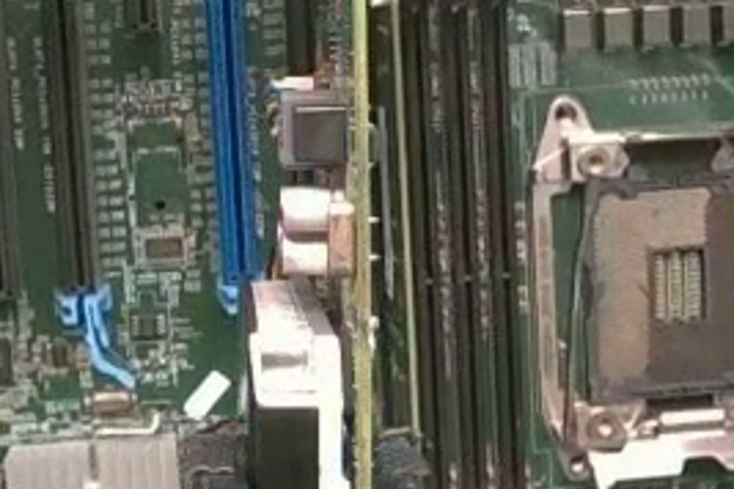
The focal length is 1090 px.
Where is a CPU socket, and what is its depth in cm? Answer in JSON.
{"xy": [672, 254], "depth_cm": 28.7}
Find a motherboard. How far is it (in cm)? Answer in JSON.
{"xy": [61, 94], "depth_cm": 27.6}
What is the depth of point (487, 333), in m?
0.286
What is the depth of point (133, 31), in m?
0.272
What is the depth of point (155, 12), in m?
0.271
